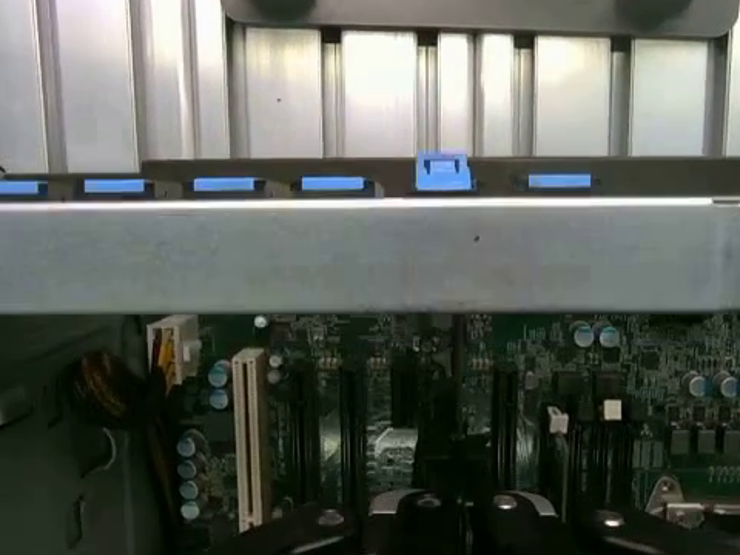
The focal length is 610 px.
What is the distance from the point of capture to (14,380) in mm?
174

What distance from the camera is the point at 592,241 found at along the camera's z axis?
8.7cm

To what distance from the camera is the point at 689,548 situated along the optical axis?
89mm

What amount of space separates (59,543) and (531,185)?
0.183 metres

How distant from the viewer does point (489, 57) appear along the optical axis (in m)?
0.246

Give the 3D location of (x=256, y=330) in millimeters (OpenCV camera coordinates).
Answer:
(-45, 21, 249)

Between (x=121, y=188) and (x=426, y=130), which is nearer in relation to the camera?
(x=121, y=188)

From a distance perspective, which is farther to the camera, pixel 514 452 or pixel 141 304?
pixel 514 452

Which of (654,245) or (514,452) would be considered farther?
(514,452)

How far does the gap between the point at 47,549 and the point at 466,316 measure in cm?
16.0

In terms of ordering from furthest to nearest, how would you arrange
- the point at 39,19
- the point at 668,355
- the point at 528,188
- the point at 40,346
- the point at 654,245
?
the point at 39,19 > the point at 668,355 > the point at 40,346 > the point at 528,188 > the point at 654,245

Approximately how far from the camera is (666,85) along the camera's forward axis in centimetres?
24.0

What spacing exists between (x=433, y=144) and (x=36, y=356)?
0.162m

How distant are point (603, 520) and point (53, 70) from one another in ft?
0.878

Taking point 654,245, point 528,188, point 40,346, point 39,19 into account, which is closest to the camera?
point 654,245

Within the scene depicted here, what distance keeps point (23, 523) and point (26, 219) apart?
4.90 inches

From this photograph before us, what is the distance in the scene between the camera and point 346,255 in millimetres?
90

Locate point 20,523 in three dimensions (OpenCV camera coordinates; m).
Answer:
(-0.098, 0.069, 0.178)

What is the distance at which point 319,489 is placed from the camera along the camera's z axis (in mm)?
256

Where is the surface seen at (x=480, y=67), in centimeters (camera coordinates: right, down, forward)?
(4.6, -8.7, 24.7)

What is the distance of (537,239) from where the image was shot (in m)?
0.087

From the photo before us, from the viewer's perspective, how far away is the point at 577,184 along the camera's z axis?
0.349 ft

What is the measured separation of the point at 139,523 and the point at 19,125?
0.171m
